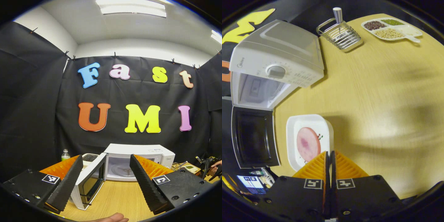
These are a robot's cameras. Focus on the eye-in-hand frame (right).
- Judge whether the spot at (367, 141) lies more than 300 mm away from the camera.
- nope
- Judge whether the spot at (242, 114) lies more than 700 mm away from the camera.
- nope
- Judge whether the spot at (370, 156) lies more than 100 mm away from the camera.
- yep
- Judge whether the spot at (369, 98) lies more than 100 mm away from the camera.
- yep
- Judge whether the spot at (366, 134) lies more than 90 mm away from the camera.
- yep
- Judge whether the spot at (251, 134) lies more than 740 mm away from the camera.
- nope
